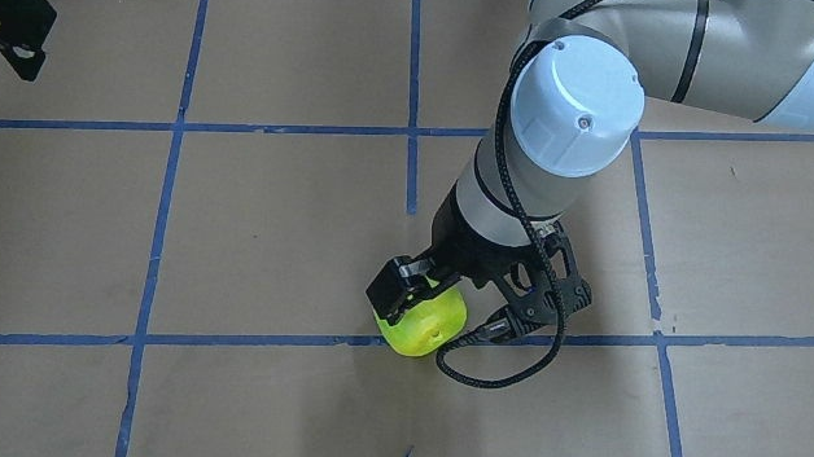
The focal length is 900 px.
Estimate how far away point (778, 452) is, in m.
0.815
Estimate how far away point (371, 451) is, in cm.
80.0
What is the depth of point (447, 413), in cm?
82.1
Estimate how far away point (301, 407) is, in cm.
81.5
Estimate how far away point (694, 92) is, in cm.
61.6
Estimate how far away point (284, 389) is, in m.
0.825
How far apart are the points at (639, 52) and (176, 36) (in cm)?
62.7
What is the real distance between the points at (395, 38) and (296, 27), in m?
0.115
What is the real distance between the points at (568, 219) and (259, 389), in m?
0.346
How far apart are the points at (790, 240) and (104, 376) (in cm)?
67.9
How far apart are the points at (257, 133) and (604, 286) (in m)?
0.397
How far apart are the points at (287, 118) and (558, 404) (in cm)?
41.9
